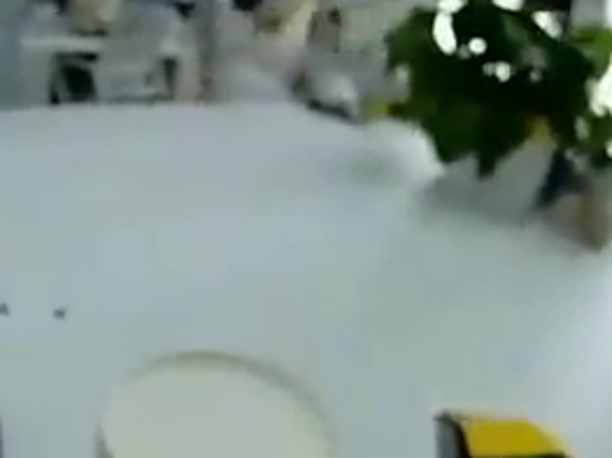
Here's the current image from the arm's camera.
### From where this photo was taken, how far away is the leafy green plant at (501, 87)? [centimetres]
52.3 centimetres

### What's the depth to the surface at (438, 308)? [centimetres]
35.4 centimetres

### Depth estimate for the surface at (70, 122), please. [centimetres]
68.3 centimetres

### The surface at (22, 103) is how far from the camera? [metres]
0.733 metres

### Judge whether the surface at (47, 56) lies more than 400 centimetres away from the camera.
no

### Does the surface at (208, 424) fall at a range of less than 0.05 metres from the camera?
no

